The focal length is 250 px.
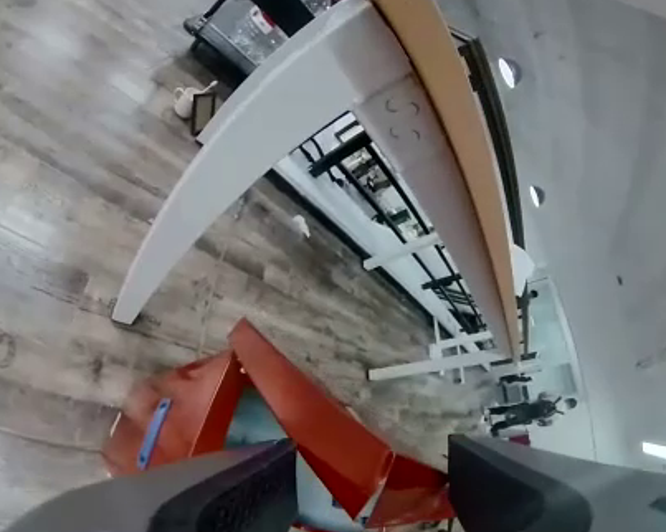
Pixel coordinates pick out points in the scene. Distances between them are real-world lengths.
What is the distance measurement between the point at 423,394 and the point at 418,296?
0.85 meters

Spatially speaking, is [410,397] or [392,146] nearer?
[392,146]

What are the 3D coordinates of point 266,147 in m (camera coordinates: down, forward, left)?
(-0.094, 0.196, 0.053)

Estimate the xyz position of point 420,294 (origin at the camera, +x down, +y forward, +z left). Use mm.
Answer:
(245, 2139, -782)

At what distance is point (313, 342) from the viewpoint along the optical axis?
3.344 feet

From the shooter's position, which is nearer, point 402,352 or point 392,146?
point 392,146

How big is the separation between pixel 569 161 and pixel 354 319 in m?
5.95

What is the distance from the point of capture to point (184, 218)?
0.844 feet

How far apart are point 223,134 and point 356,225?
4.540ft

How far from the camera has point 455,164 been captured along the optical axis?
190mm

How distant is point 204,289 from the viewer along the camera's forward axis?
0.74 m

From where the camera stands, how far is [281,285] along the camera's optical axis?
1.01m

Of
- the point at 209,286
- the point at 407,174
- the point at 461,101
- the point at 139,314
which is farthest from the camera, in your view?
the point at 209,286

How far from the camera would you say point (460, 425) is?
221.1cm

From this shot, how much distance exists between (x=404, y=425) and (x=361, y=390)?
0.52 metres

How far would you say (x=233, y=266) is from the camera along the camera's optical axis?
0.86m

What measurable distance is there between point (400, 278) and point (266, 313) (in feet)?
4.10

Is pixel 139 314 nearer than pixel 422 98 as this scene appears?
No

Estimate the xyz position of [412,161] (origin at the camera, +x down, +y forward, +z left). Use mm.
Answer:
(-91, 205, -65)

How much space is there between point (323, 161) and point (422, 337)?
5.423 feet

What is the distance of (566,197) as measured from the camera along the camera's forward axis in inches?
169.09

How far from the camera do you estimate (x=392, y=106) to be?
16.5cm

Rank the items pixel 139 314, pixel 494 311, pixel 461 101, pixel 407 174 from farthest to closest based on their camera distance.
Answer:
pixel 139 314
pixel 494 311
pixel 407 174
pixel 461 101
